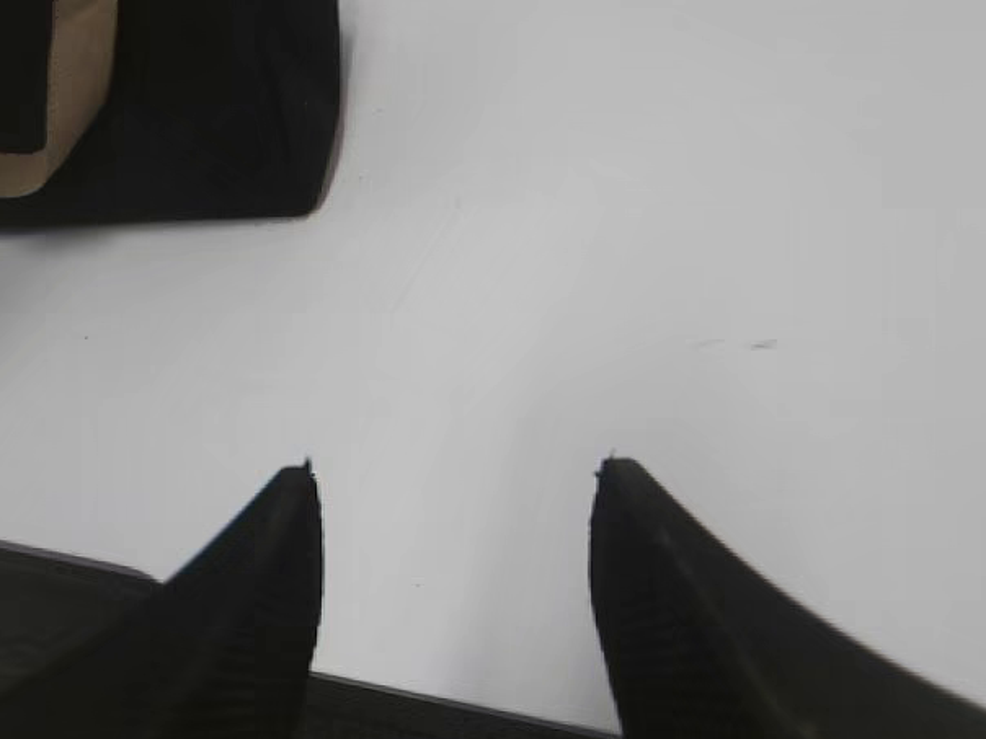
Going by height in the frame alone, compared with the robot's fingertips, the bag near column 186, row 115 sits higher.
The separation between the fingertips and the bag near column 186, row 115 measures 11.6 inches.
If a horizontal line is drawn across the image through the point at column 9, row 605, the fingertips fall above it.
